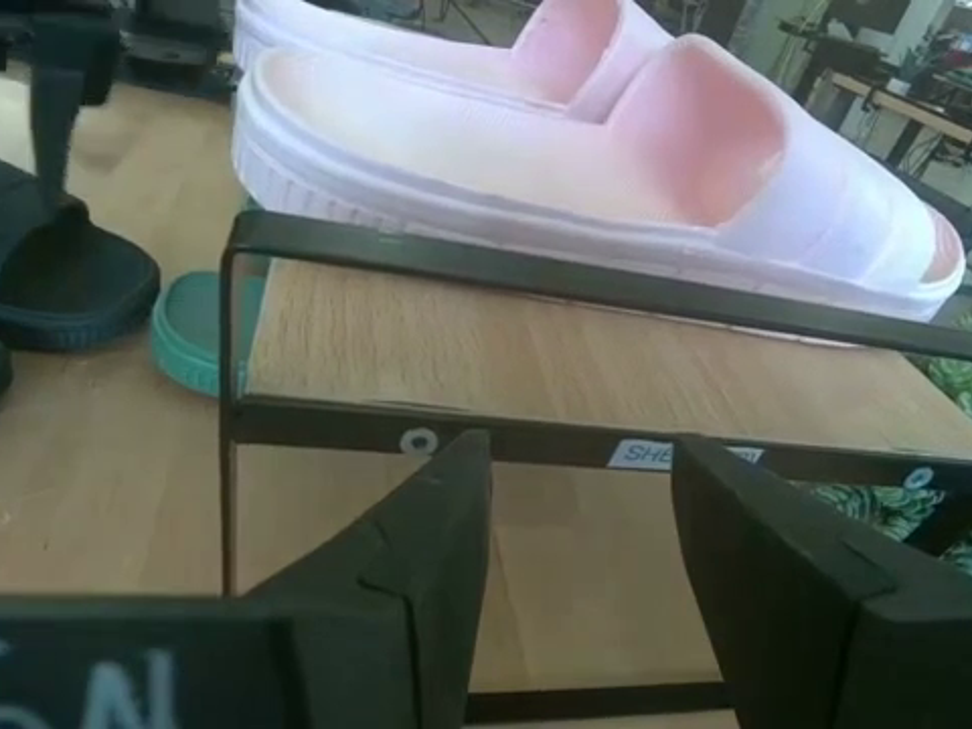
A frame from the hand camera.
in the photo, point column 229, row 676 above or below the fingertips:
below
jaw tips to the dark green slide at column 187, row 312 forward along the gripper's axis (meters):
0.229
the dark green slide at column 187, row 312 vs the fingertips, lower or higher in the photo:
higher
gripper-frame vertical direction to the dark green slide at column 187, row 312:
down
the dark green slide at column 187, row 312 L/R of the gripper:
left
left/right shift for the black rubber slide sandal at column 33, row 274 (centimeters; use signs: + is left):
24.3
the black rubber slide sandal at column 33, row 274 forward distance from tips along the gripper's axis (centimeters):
21.7
